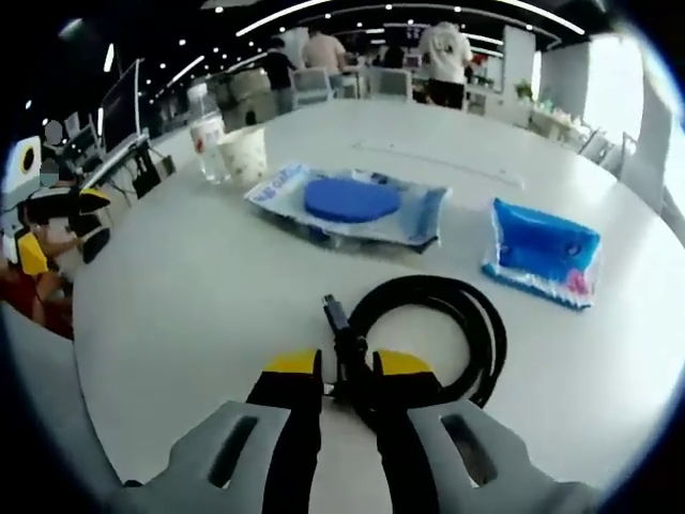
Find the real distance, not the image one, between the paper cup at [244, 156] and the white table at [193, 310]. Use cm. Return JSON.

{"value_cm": 19.6}

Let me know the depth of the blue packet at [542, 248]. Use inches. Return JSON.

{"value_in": 6.1}

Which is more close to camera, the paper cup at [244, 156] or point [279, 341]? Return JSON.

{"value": "point [279, 341]"}

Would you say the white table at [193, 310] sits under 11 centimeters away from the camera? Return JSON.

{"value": false}

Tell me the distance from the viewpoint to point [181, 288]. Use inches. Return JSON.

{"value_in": 6.9}

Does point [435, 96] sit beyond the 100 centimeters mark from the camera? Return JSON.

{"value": true}

